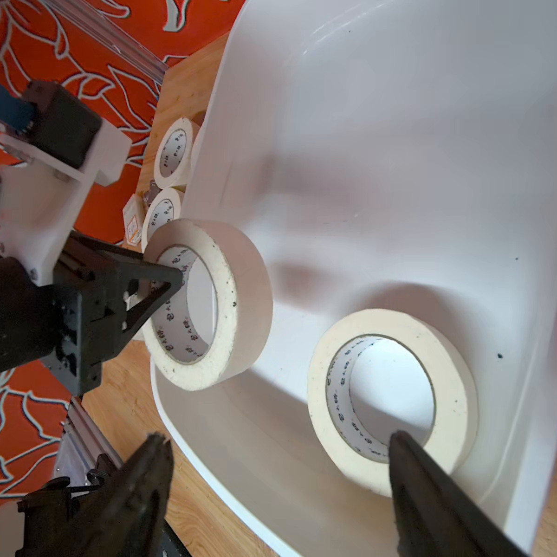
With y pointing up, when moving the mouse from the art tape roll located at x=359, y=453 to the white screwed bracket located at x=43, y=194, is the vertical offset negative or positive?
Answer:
positive
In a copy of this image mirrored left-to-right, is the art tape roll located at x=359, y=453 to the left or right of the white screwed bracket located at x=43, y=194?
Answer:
left
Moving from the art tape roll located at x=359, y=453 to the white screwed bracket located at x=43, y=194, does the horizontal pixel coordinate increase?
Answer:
no
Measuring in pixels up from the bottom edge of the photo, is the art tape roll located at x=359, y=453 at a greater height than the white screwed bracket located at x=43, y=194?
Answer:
no
